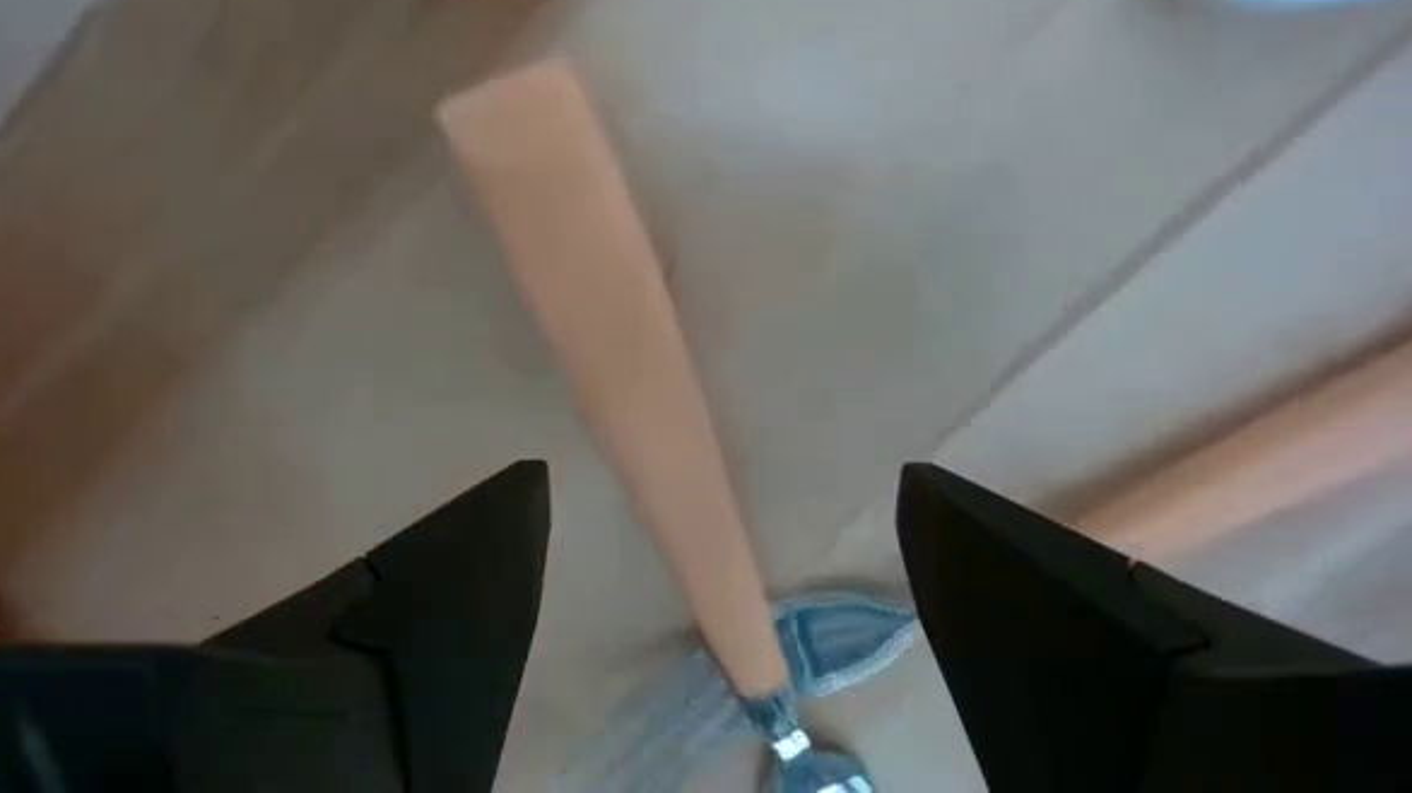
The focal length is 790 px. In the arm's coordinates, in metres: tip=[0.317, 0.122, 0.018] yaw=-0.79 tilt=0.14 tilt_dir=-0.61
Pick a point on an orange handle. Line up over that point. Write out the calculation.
Orange handle: pixel (593, 309)
Where the gripper would land: (701, 434)
Error right in the image ≈ -0.017 m
Error up in the image ≈ 0.023 m
Image right, in the arm's axes = (cos(yaw), sin(yaw)) = (cos(-0.79), sin(-0.79)) = (0.704, -0.710)
Image up, in the arm's axes = (-sin(yaw), cos(yaw)) = (0.710, 0.704)
Move = error right × image right + error up × image up = -0.017 × (0.704, -0.710) + 0.023 × (0.710, 0.704) = (0.004, 0.028) m
Goal = tip + move = (0.317, 0.122) + (0.004, 0.028) = (0.321, 0.150) m
Distance to move = √(0.004² + 0.028²) = 0.028 m
Already lined up (within 0.02 m)? 0.028 ≥ 0.02, so no
